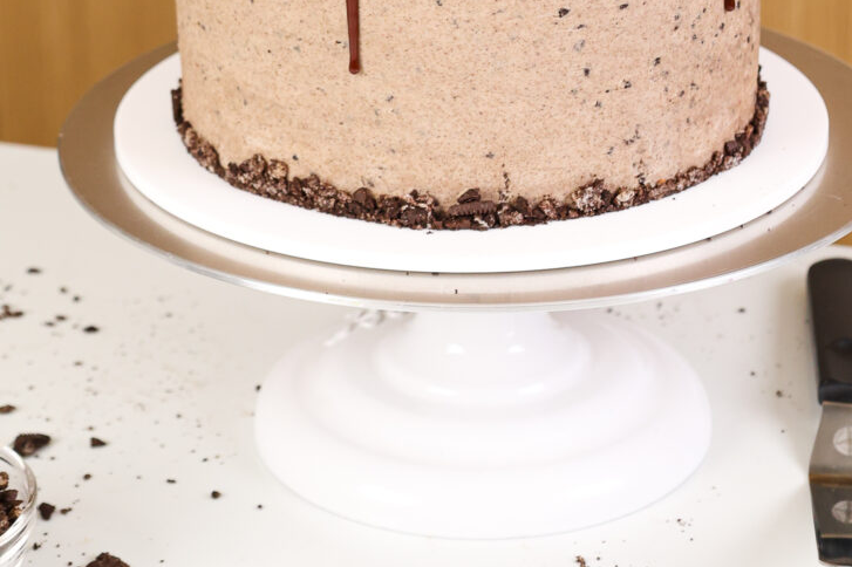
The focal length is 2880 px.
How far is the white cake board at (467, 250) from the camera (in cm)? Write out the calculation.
Endpoints: (117, 165), (827, 152)
Actual size: about 21.7 cm
Size in pixels = sqrt((827 - 117)^2 + (165 - 152)^2) = 710 px
Depth = focal length * actual size / size in pixels = 2880 * 21.7 / 710 = 88.0 cm
